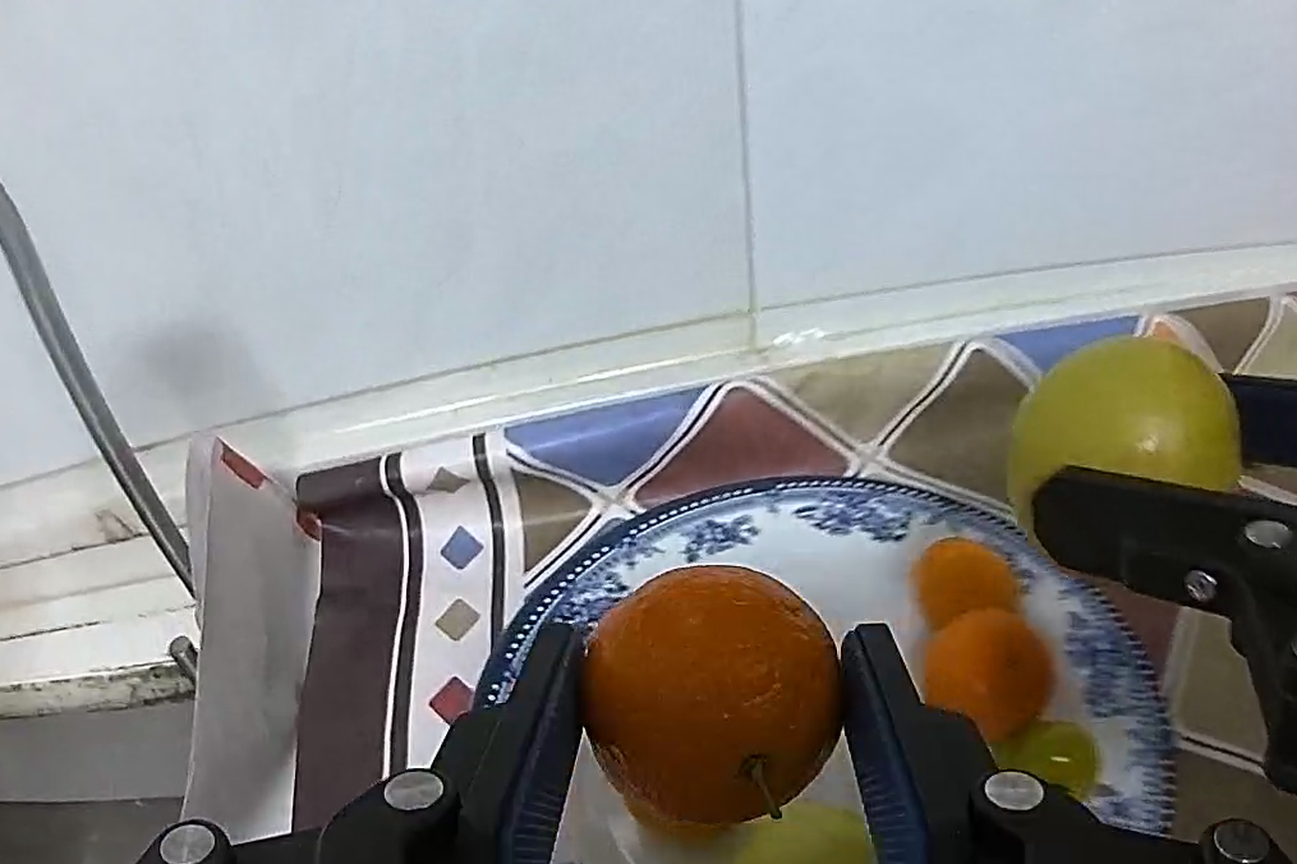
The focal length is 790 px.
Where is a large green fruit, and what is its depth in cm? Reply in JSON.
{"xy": [1128, 403], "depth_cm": 12.6}
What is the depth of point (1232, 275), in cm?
36.6
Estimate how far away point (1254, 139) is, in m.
0.328
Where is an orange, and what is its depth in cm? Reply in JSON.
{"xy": [709, 692], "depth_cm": 9.6}
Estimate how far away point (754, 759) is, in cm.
9.4
